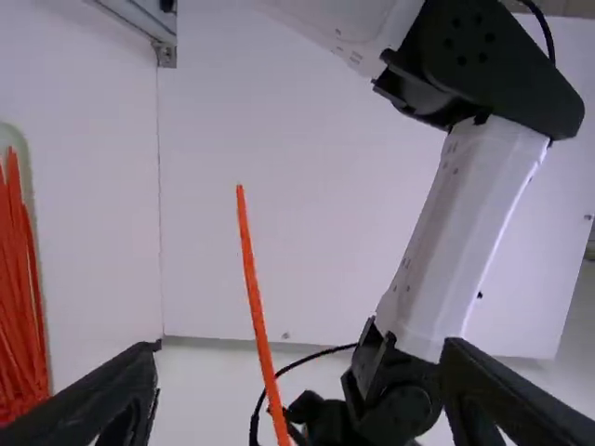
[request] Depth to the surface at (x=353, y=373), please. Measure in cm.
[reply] I'd estimate 31.6 centimetres.
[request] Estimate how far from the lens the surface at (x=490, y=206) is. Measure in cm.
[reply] Roughly 25.0 centimetres.
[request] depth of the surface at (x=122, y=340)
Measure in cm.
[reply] Estimated at 65.8 centimetres.
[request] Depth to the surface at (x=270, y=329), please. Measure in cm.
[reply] Close to 89.0 centimetres.
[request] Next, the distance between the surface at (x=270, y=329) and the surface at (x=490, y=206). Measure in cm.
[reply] Roughly 72.1 centimetres in a straight line.
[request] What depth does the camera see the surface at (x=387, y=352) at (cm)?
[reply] Estimated at 26.5 centimetres.
